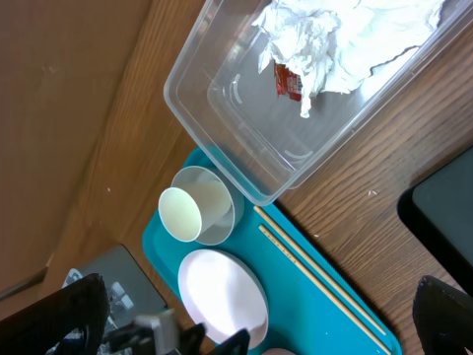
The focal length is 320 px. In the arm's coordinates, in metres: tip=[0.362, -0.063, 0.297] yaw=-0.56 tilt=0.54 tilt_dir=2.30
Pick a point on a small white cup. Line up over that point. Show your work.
Small white cup: pixel (195, 203)
Going straight down, the gripper lands at: (400, 139)
Offset right in the picture ≈ -0.222 m
Offset up in the picture ≈ -0.090 m
Picture right, in the arm's axes = (cos(yaw), sin(yaw)) = (cos(-0.56), sin(-0.56)) = (0.847, -0.531)
Picture up, in the arm's axes = (-sin(yaw), cos(yaw)) = (0.531, 0.847)
Move = offset right * picture right + offset up * picture up = -0.222 * (0.847, -0.531) + (-0.090) * (0.531, 0.847) = (-0.236, 0.042) m
Goal = tip + move = (0.362, -0.063) + (-0.236, 0.042) = (0.126, -0.021) m
Distance to move = sqrt((-0.236)^2 + 0.042^2) = 0.240 m
Lined up before the move (within 0.02 m)? 0.240 >= 0.02, so no
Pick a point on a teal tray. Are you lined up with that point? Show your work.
Teal tray: pixel (311, 328)
Going straight down, the gripper lands at: (400, 139)
Offset right in the picture ≈ -0.087 m
Offset up in the picture ≈ -0.291 m
Picture right, in the arm's axes = (cos(yaw), sin(yaw)) = (cos(-0.56), sin(-0.56)) = (0.847, -0.531)
Picture up, in the arm's axes = (-sin(yaw), cos(yaw)) = (0.531, 0.847)
Move = offset right * picture right + offset up * picture up = -0.087 * (0.847, -0.531) + (-0.291) * (0.531, 0.847) = (-0.228, -0.200) m
Goal = tip + move = (0.362, -0.063) + (-0.228, -0.200) = (0.134, -0.263) m
Distance to move = sqrt((-0.228)^2 + (-0.200)^2) = 0.303 m
Lined up (within 0.02 m)? 0.303 >= 0.02, so no
